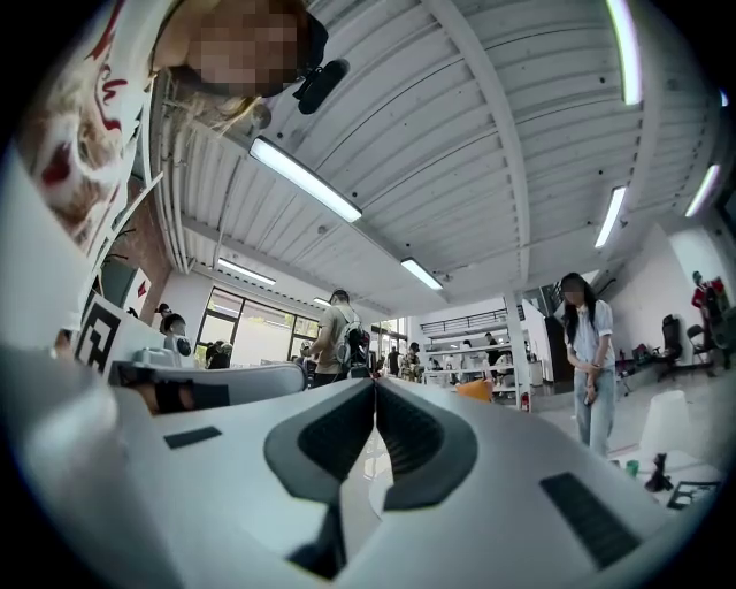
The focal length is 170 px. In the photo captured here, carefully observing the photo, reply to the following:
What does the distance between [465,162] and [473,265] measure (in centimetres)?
176.0

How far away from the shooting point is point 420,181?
5.634 feet

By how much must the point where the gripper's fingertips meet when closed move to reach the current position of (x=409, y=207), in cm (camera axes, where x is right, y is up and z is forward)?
(49.6, 116.1, 196.7)

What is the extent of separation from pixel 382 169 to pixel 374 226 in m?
0.853

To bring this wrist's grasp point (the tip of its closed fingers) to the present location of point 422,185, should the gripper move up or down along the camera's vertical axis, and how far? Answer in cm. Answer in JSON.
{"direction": "up", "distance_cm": 129.7}

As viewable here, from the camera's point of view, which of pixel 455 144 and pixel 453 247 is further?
pixel 453 247

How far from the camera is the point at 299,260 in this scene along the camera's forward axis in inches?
128.93

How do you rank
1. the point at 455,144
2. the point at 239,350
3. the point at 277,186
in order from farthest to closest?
the point at 239,350 > the point at 277,186 > the point at 455,144

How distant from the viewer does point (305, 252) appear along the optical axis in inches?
119.71

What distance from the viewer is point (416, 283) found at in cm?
386.2

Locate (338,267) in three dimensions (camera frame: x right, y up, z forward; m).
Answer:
(-0.671, 0.531, 3.446)

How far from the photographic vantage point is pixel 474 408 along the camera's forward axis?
0.235ft

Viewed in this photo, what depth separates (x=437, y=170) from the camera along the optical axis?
1575mm

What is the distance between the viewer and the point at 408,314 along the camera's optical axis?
5.226 metres

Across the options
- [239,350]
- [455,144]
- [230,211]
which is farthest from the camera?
[239,350]

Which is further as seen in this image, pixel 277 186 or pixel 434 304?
pixel 434 304

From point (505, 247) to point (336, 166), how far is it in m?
2.908

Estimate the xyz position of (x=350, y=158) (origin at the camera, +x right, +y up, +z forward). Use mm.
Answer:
(-225, 1402, 1522)

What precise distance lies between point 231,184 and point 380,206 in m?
2.017

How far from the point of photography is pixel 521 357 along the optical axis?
104.35 inches

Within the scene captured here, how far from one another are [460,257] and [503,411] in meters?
3.313

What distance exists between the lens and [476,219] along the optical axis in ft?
6.903

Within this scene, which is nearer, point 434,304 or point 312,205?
point 312,205

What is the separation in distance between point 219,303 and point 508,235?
6.822 m

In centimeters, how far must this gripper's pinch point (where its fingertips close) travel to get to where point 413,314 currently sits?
522.6

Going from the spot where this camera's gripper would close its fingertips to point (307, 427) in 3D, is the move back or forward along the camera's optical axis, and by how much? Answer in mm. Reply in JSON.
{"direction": "back", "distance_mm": 43}

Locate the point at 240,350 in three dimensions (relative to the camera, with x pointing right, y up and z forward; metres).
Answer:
(-3.707, -1.603, 4.110)
